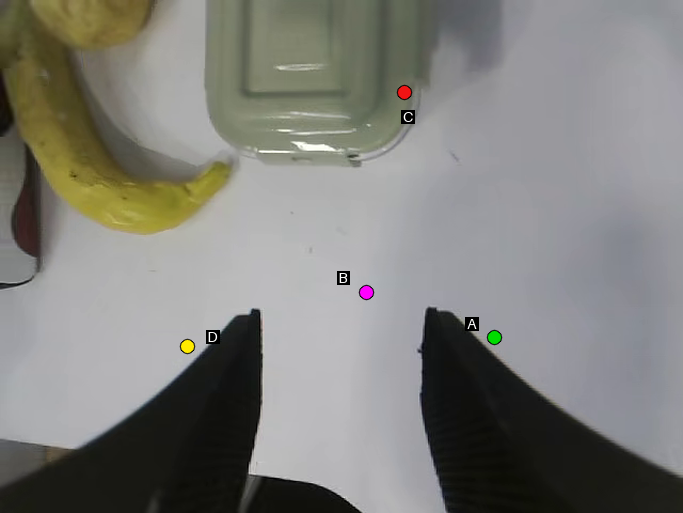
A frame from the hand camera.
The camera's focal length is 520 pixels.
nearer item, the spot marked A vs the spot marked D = the spot marked A
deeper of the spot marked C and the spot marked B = the spot marked B
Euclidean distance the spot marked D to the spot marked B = 4.9 inches
